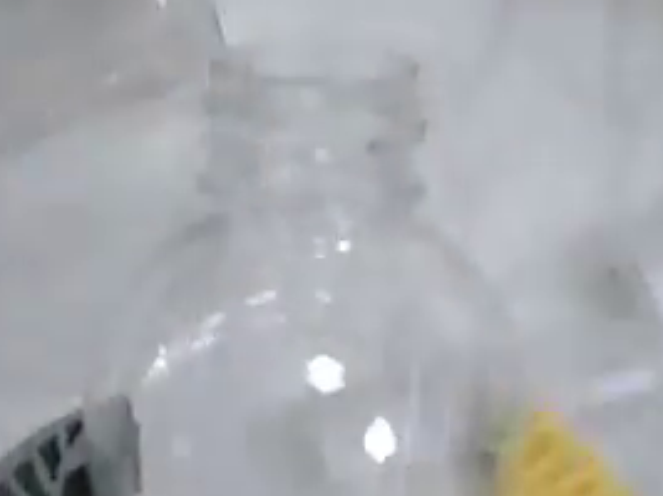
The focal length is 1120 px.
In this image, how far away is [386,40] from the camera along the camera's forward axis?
0.688 feet

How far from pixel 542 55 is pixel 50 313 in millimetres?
106

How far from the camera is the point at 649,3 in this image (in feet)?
0.68

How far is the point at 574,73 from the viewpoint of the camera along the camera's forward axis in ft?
0.69

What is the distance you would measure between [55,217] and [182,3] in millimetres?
48

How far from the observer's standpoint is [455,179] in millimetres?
212

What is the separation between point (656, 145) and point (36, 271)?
120mm

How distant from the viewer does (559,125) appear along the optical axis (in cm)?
21.1

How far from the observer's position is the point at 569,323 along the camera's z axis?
216mm

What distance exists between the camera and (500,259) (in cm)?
21.4

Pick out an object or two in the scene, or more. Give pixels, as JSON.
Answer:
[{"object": "uncapped clear bottle", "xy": [309, 281]}]

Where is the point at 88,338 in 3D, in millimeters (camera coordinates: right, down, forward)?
(-48, 18, 218)

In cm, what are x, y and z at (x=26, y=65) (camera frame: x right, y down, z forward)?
(-5.8, -3.5, 21.1)

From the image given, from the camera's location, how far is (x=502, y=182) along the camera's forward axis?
21.2cm

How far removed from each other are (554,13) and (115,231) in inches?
3.61
